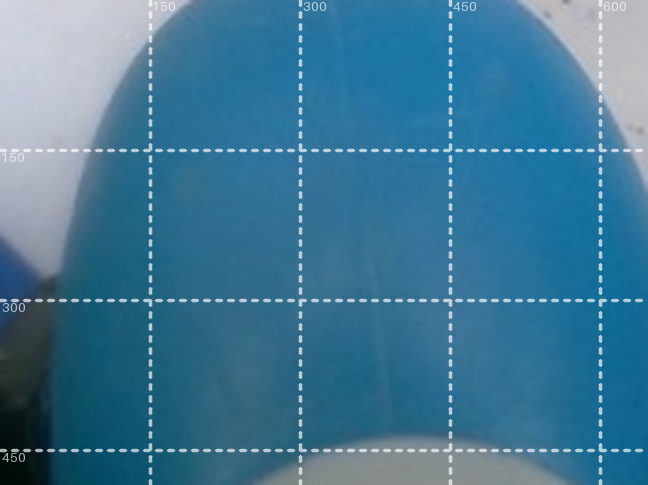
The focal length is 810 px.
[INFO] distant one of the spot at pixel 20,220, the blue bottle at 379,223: spot at pixel 20,220
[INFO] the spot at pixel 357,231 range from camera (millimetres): 74
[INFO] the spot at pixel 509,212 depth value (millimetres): 77
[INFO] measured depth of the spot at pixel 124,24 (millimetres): 371
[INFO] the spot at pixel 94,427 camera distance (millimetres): 73
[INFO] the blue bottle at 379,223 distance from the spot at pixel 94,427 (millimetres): 33
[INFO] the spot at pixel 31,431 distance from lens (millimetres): 75
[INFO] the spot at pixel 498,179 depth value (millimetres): 78
